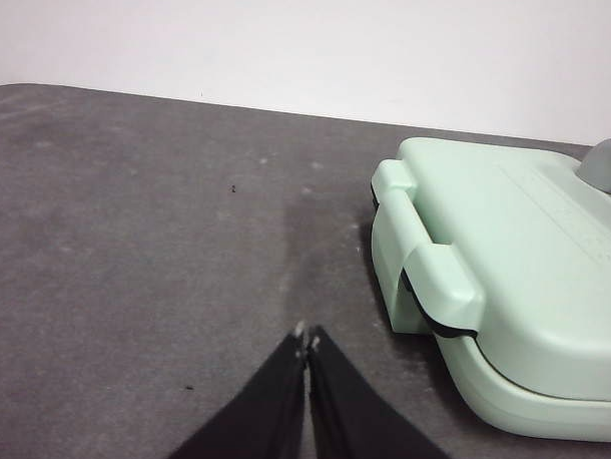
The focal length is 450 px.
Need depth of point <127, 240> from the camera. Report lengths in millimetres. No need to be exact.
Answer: 359mm
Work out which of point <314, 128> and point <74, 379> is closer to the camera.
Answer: point <74, 379>
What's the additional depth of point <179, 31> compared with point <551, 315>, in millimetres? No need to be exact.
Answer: 432mm
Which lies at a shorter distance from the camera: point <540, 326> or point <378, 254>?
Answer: point <540, 326>
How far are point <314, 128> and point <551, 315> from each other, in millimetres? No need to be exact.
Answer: 489mm
